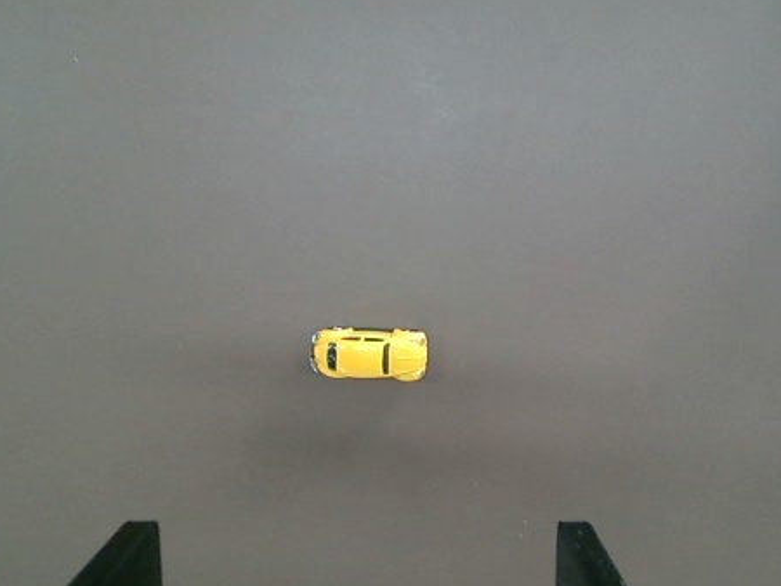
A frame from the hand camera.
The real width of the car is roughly 45 millimeters.
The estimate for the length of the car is 108 millimeters.
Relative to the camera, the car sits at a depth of 613 millimeters.
